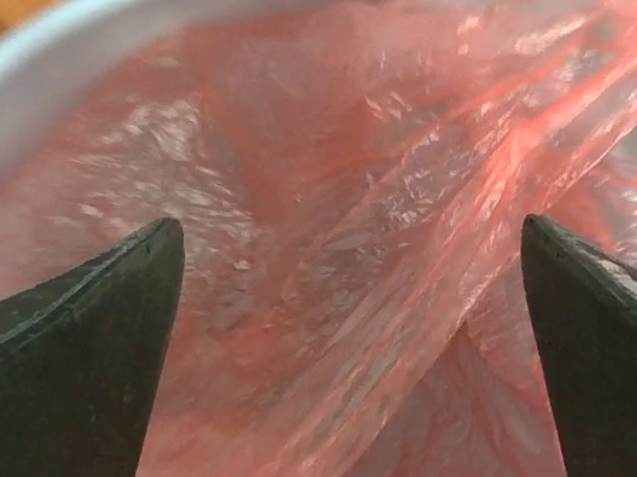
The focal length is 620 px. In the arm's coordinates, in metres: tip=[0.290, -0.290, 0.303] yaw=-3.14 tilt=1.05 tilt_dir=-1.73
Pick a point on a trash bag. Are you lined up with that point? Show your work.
Trash bag: pixel (496, 121)
Going straight down, the gripper lands at: (241, 239)
Error right in the image ≈ 0.040 m
Error up in the image ≈ 0.028 m
Image right, in the arm's axes = (cos(yaw), sin(yaw)) = (cos(-3.14), sin(-3.14)) = (-1.000, -0.002)
Image up, in the arm's axes = (-sin(yaw), cos(yaw)) = (0.002, -1.000)
Move = error right · image right + error up · image up = 0.040 · (-1.000, -0.002) + 0.028 · (0.002, -1.000) = (-0.040, -0.028) m
New position = tip + move = (0.290, -0.290) + (-0.040, -0.028) = (0.250, -0.318) m
Distance to move = √((-0.040)² + (-0.028)²) = 0.049 m
Lined up (within 0.02 m)? 0.049 ≥ 0.02, so no
